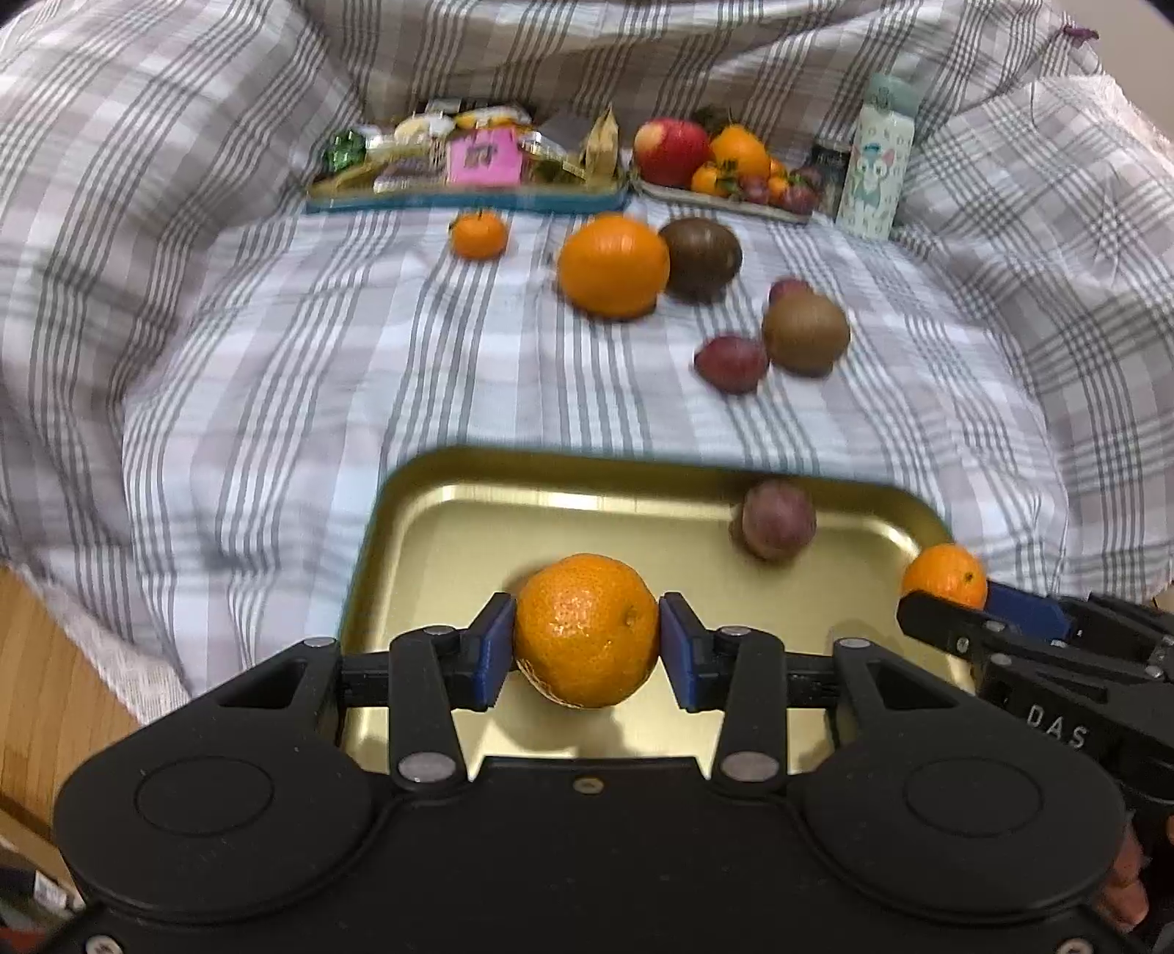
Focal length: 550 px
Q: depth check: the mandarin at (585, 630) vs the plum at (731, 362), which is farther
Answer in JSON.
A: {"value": "plum"}
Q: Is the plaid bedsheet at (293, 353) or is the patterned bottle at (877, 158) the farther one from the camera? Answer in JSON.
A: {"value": "patterned bottle"}
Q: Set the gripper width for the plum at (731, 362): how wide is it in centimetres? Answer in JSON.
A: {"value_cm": 3.9}
